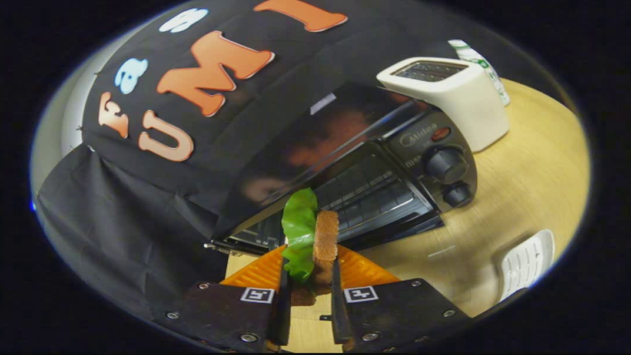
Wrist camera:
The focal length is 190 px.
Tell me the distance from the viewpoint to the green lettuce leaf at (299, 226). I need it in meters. Approximately 0.123 m
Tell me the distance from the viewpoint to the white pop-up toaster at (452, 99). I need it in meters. Approximately 0.168 m
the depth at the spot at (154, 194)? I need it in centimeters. Approximately 85.3 cm
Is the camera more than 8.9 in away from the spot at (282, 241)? Yes
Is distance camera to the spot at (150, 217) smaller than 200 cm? Yes
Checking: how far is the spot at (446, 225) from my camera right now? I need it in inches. Approximately 8.1 in
